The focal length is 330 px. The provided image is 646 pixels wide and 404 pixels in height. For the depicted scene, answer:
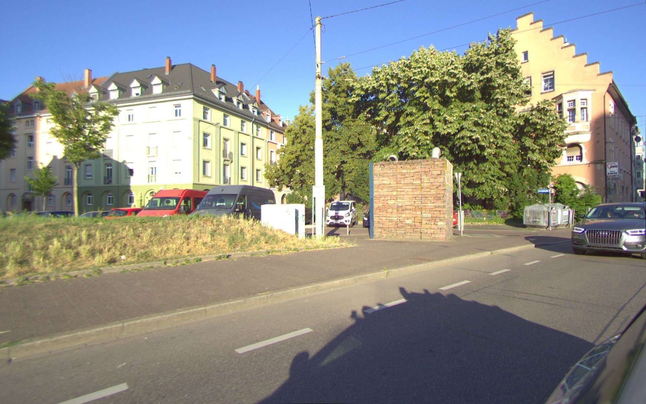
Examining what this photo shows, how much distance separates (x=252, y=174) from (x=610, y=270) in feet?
147

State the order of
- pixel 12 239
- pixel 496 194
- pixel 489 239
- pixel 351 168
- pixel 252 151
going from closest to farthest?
pixel 12 239, pixel 489 239, pixel 496 194, pixel 351 168, pixel 252 151

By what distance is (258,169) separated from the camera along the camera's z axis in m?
50.5

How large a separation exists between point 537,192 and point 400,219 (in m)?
17.8

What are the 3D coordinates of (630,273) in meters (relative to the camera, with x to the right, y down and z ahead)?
(6.55, 1.52, 7.02)

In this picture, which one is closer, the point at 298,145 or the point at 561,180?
the point at 561,180

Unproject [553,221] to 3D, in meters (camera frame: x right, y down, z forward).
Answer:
(15.14, 1.42, 21.55)

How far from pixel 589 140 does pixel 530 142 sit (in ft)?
34.5

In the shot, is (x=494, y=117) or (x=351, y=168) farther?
(x=351, y=168)

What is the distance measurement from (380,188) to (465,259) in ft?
23.2

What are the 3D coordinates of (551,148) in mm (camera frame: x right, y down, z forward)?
(18641, -3830, 26703)

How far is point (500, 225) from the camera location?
78.2 feet

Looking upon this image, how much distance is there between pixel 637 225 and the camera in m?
8.98

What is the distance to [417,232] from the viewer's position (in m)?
15.0

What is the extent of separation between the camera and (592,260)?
8.75 meters

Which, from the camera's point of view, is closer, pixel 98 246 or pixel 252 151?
pixel 98 246

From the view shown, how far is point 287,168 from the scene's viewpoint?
35816 millimetres

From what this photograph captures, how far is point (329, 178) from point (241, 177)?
19676mm

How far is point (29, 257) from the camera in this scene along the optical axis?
6.49 meters

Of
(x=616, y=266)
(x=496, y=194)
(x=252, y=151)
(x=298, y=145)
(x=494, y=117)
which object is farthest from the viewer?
(x=252, y=151)

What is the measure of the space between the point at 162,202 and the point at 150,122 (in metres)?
28.3

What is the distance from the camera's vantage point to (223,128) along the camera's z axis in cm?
4342

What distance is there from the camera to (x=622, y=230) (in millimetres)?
9182
